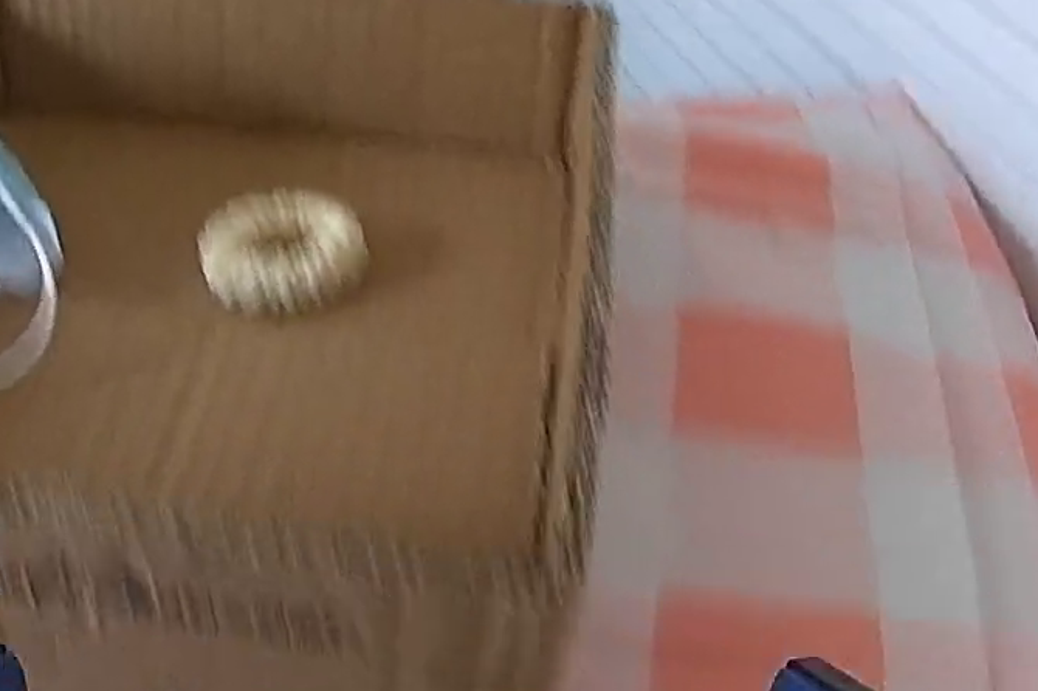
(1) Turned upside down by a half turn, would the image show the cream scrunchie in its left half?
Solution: no
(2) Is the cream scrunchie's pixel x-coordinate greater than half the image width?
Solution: no
